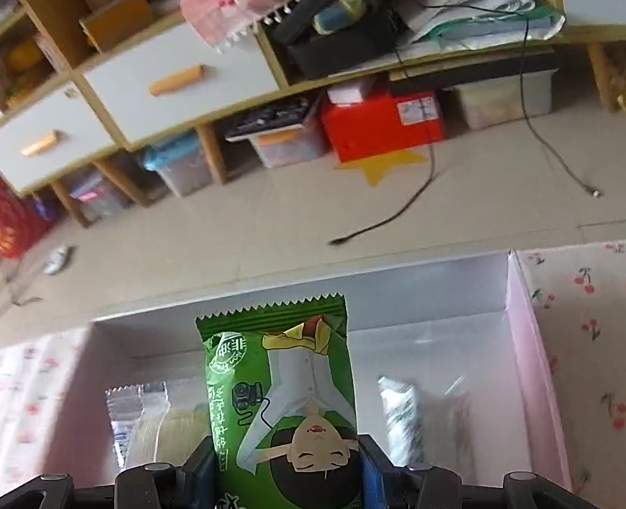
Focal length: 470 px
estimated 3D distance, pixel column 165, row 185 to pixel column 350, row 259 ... 60.6 cm.
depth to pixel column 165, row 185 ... 116.4 cm.
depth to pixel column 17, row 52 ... 94.5 cm.
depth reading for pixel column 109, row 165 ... 106.0 cm.
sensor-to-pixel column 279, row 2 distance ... 74.3 cm.
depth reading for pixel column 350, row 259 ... 78.6 cm.
